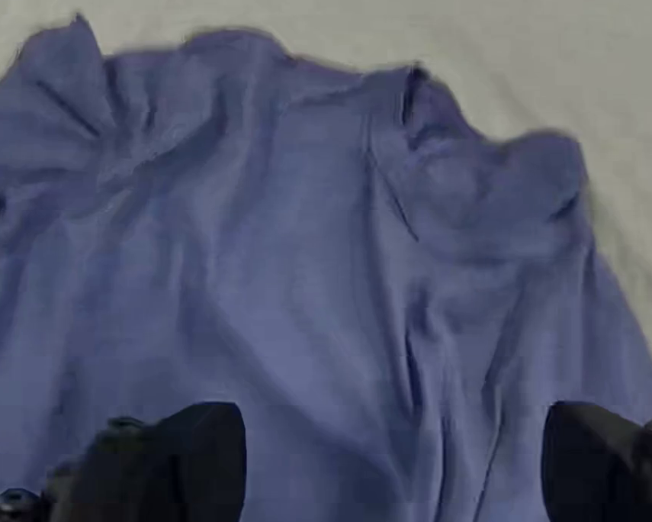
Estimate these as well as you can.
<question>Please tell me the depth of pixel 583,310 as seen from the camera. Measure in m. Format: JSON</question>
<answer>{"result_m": 0.187}</answer>
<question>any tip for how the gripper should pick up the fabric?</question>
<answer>Pinch a raised fold or an edge gently and lift slowly so the cloth doesn't bunch up or snag.</answer>
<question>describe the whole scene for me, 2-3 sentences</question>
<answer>A bluish-purple garment is spread out over a pale, off-white surface, with folds and wrinkles running through the fabric. Two dark gripper fingers show at the bottom left and bottom right of the view. The image is a bit blurry.</answer>
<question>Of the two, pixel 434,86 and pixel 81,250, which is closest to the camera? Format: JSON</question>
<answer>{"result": "pixel 81,250"}</answer>
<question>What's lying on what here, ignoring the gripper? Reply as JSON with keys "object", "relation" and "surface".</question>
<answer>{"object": "bluish-purple garment", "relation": "on", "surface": "pale off-white surface"}</answer>
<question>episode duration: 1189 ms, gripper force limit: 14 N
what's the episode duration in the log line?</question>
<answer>1189 ms</answer>
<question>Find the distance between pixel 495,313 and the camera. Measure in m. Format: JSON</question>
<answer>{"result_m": 0.189}</answer>
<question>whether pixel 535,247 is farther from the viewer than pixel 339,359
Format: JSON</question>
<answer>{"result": true}</answer>
